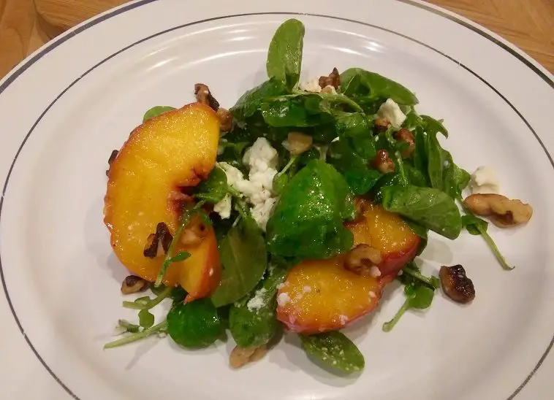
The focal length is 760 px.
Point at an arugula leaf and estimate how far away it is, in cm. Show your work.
Location: (312, 214)
Edges: (292, 256), (333, 168)
Span in pixels = √((333 - 292)² + (256 - 168)²) = 97 px
Physical span ≈ 3.3 cm
Depth = focal length · physical span / span in pixels = 760 · 3.3 / 97 = 25.9 cm
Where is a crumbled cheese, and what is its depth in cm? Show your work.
Location: (255, 180)
Edges: (258, 138), (258, 225)
Span in pixels = 225 - 138 = 87 px
Physical span ≈ 3.2 cm
Depth = focal length · physical span / span in pixels = 760 · 3.2 / 87 = 28.0 cm
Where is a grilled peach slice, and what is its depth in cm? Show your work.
Location: (161, 193)
Edges: (164, 282), (168, 112)
Span in pixels = √((168 - 164)² + (282 - 112)²) = 170 px
Physical span ≈ 6.1 cm
Depth = focal length · physical span / span in pixels = 760 · 6.1 / 170 = 27.3 cm
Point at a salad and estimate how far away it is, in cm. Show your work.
Location: (291, 212)
Edges: (112, 238), (495, 179)
Span in pixels = √((495 - 112)² + (238 - 179)²) = 388 px
Physical span ≈ 13.9 cm
Depth = focal length · physical span / span in pixels = 760 · 13.9 / 388 = 27.2 cm
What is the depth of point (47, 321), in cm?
26.7
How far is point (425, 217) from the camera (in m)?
0.27
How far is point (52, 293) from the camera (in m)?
0.28
